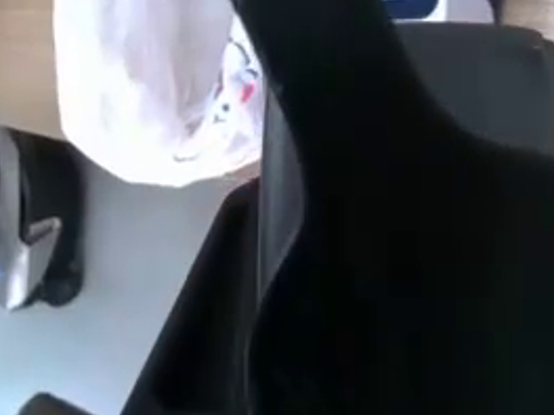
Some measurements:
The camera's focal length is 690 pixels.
1. i need the depth for point <9, 269>
Measure in inches.
82.1
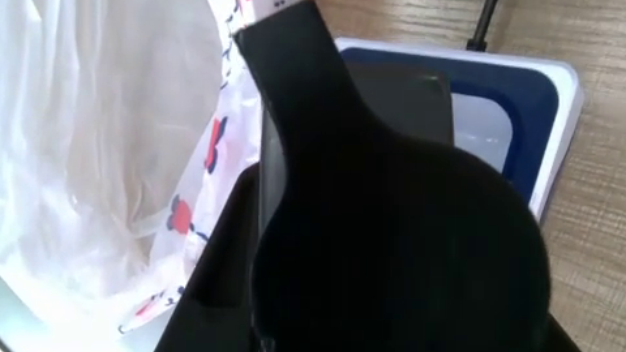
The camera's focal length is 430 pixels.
2. i need the depth for point <600, 325>
Measure in inches.
7.4
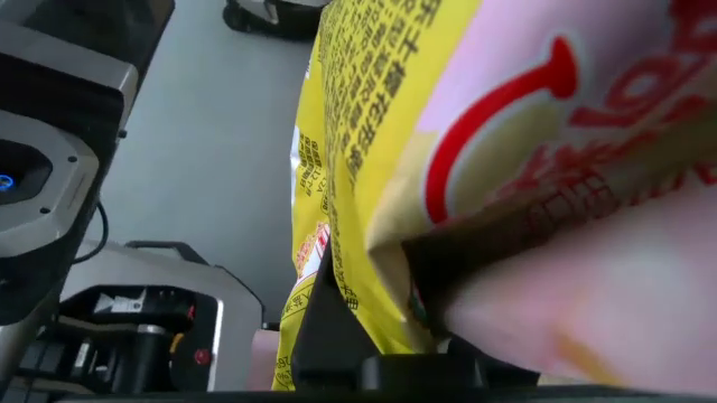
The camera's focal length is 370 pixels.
3. i need the depth for point <119, 68>
Measure in inches.
16.4
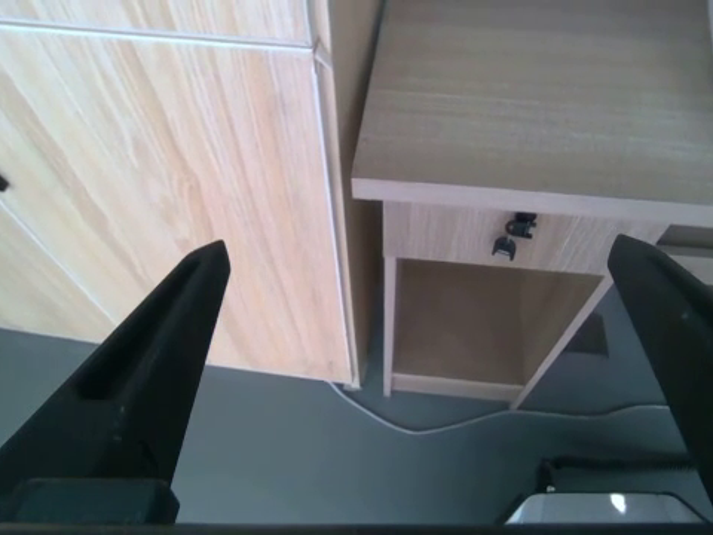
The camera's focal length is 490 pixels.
4. i need the depth for point <666, 347>
Measure in inches.
4.2
